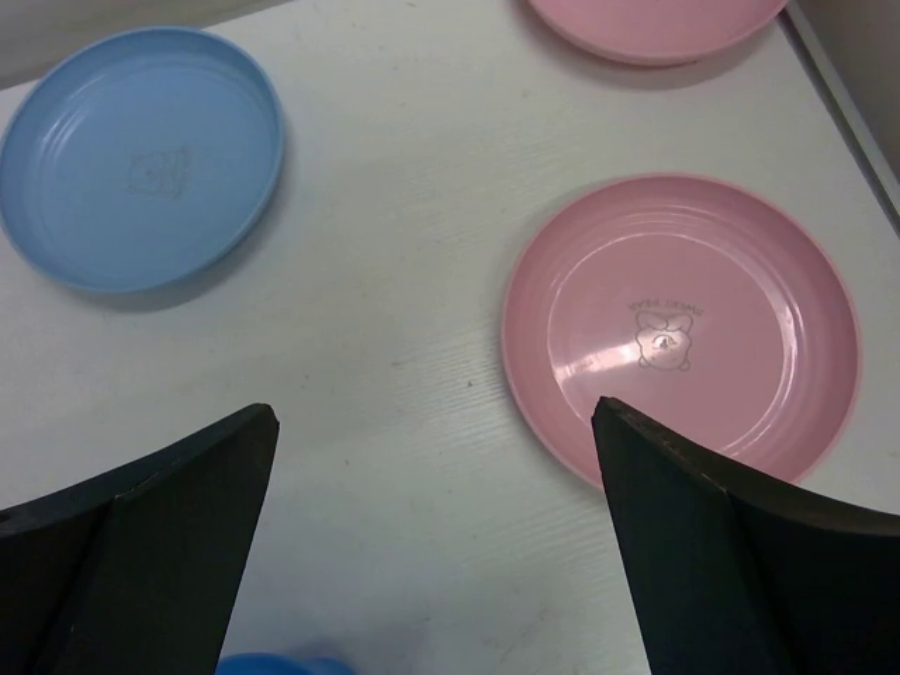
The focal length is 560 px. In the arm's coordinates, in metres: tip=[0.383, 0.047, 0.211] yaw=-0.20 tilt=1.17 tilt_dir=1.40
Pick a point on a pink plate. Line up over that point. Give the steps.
Pink plate: at (682, 326)
Where the gripper would land: (471, 467)
Error right in the image ≈ 0.130 m
Error up in the image ≈ 0.080 m
Image right, in the arm's axes = (cos(yaw), sin(yaw)) = (cos(-0.20), sin(-0.20)) = (0.980, -0.199)
Image up, in the arm's axes = (-sin(yaw), cos(yaw)) = (0.199, 0.980)
Move = error right × image right + error up × image up = 0.130 × (0.980, -0.199) + 0.080 × (0.199, 0.980) = (0.143, 0.053) m
New position = tip + move = (0.383, 0.047) + (0.143, 0.053) = (0.526, 0.100) m
Distance to move = √(0.143² + 0.053²) = 0.153 m
Already lined up (within 0.02 m)? 0.153 ≥ 0.02, so no
